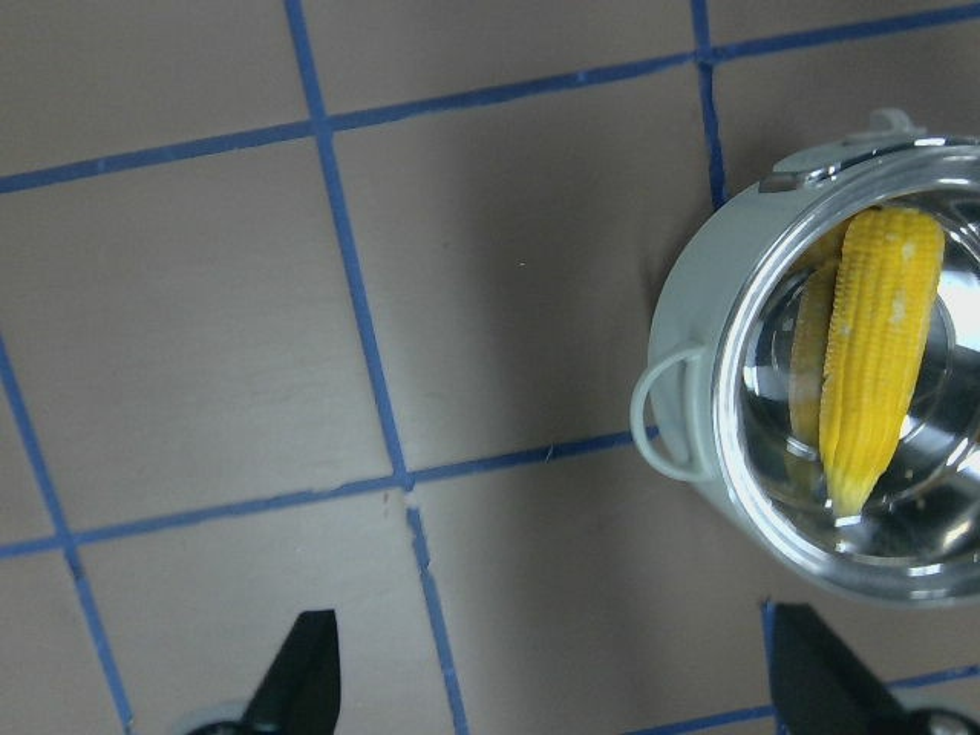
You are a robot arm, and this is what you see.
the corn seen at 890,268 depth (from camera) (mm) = 389
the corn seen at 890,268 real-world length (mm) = 179
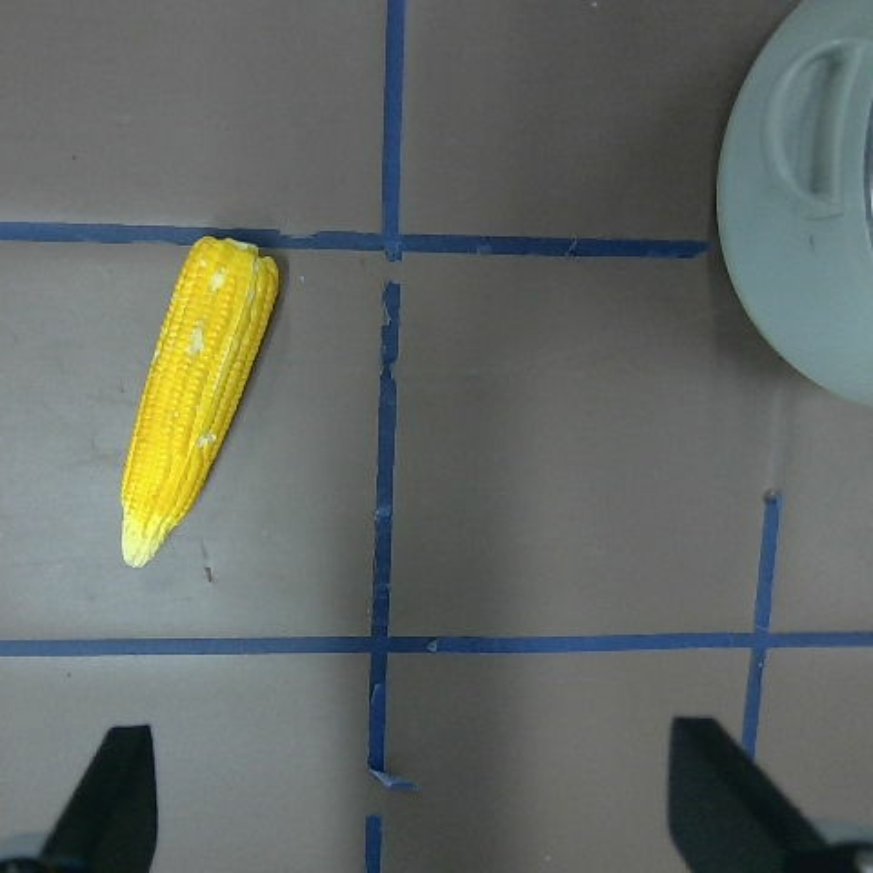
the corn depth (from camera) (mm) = 432
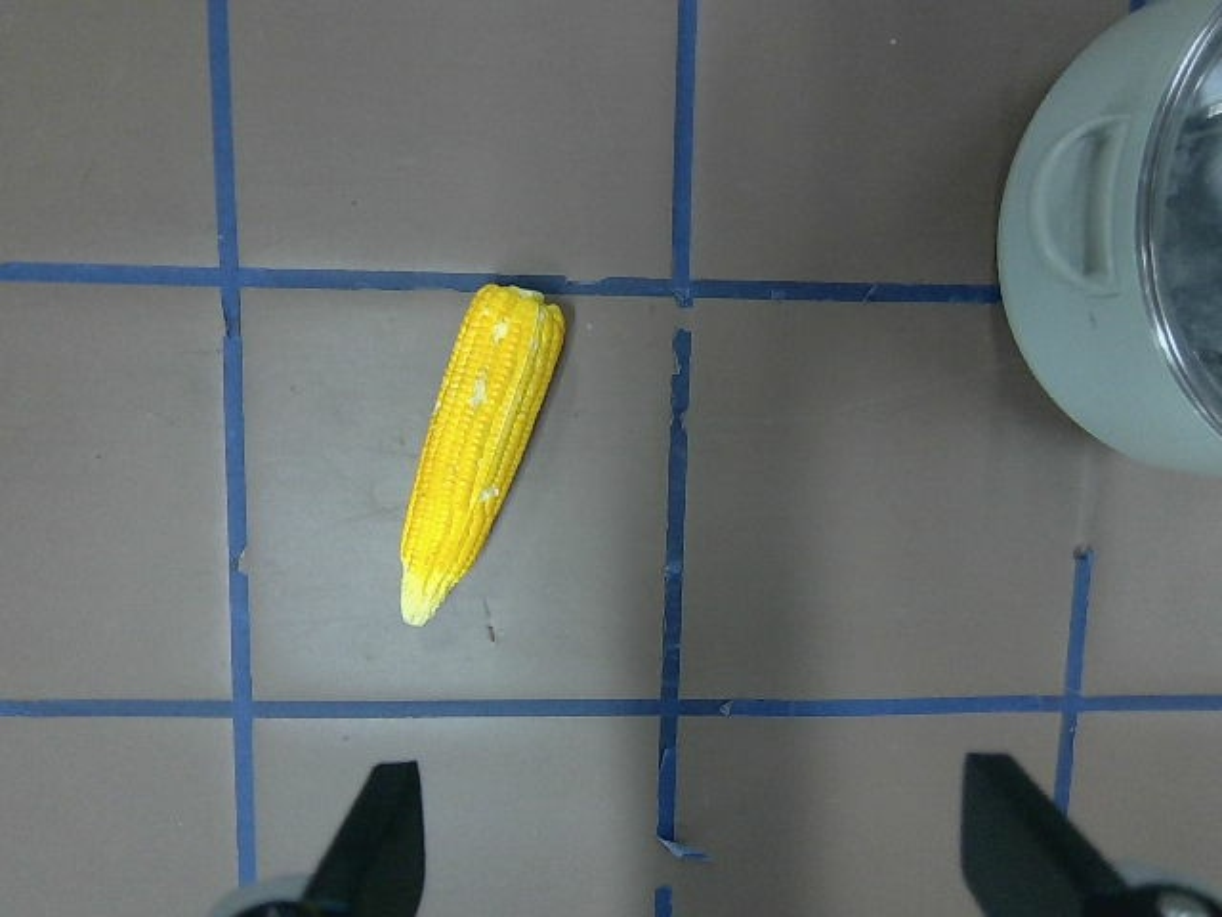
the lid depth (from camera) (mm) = 362
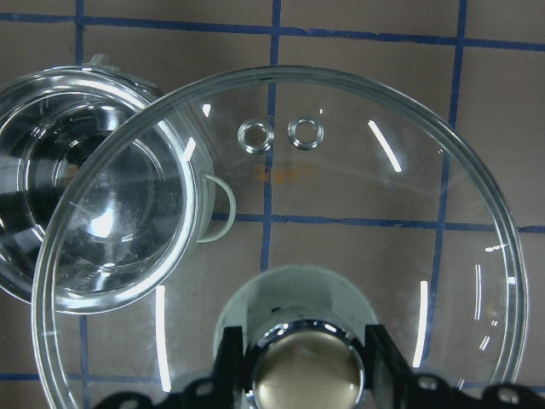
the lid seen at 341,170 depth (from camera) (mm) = 520
